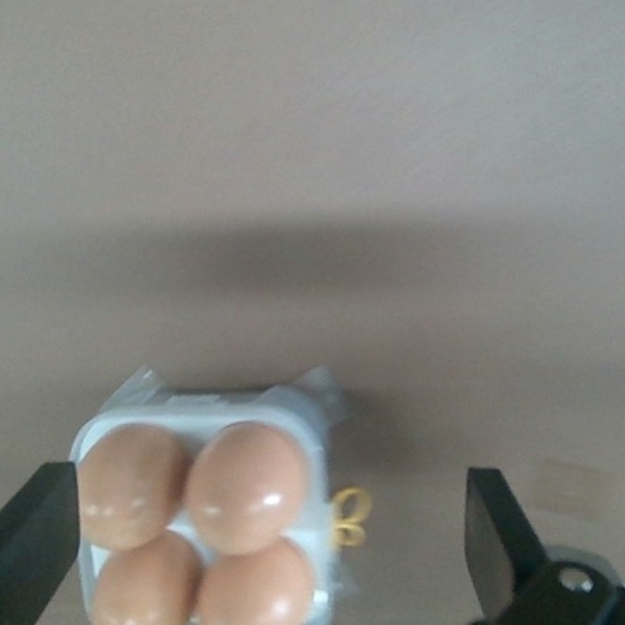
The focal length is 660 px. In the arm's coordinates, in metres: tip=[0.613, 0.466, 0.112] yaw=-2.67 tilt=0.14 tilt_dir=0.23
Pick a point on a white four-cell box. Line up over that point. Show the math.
White four-cell box: at (321, 533)
Where the gripper would land: (333, 357)
Error right in the picture ≈ -0.001 m
Error up in the picture ≈ -0.059 m
Picture right, in the arm's axes = (cos(yaw), sin(yaw)) = (cos(-2.67), sin(-2.67)) = (-0.891, -0.454)
Picture up, in the arm's axes = (-sin(yaw), cos(yaw)) = (0.454, -0.891)
Move = error right · picture right + error up · picture up = -0.001 · (-0.891, -0.454) + (-0.059) · (0.454, -0.891) = (-0.026, 0.053) m
Target = tip + move = (0.613, 0.466) + (-0.026, 0.053) = (0.587, 0.519) m
Length of the move = √((-0.026)² + 0.053²) = 0.059 m
Lined up before moving (within 0.02 m)? 0.059 ≥ 0.02, so no
